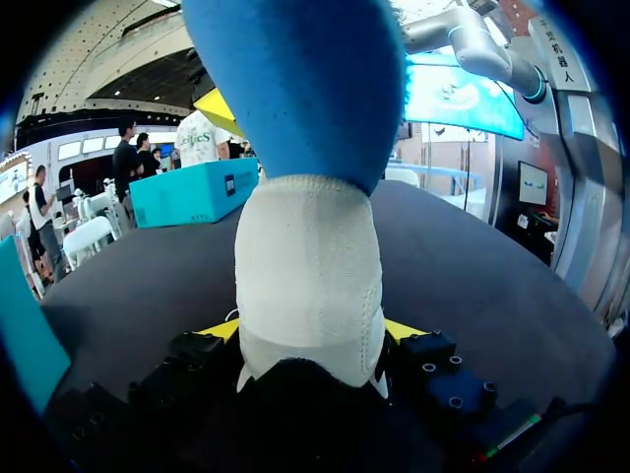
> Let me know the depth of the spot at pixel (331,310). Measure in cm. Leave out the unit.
7
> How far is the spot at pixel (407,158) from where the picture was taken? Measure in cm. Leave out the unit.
447
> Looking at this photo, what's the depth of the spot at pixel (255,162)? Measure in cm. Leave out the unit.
69
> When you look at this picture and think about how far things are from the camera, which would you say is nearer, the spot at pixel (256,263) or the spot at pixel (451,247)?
spot at pixel (256,263)
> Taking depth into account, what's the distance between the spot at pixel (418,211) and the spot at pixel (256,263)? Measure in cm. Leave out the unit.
49
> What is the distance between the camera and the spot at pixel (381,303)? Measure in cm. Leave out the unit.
18
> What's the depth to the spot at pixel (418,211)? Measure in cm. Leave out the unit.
47
